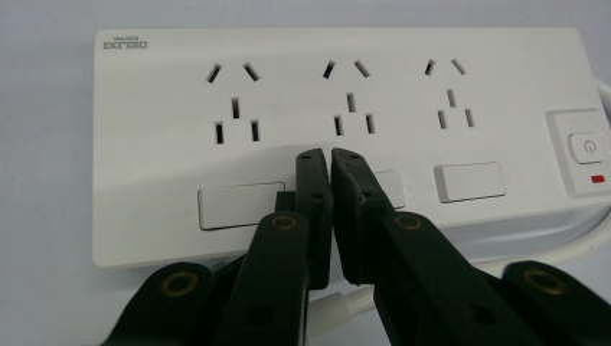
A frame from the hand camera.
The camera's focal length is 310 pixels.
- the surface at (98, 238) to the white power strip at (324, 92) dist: 9.3 centimetres
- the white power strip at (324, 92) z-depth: 12.1 centimetres
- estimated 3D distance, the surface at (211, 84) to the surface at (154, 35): 2.8 centimetres
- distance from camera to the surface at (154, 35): 11.5 centimetres
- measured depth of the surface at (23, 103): 12.7 centimetres
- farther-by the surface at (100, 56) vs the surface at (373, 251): 3.4 centimetres
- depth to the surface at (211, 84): 11.5 centimetres
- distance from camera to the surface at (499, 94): 13.3 centimetres
